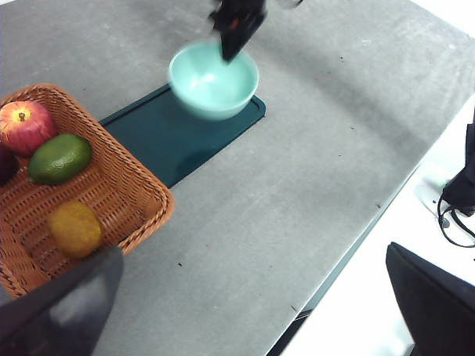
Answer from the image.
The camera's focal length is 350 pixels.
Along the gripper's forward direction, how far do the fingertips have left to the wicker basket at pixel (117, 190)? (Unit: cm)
35.2 centimetres
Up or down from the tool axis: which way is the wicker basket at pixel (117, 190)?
Down
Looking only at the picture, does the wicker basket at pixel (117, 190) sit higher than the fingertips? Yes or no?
Yes
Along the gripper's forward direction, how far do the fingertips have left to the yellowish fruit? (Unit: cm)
26.0 centimetres
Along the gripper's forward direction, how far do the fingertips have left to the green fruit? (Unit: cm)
33.1 centimetres
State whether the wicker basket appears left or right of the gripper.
Left
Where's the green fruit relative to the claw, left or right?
Left
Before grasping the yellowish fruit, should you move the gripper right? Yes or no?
No
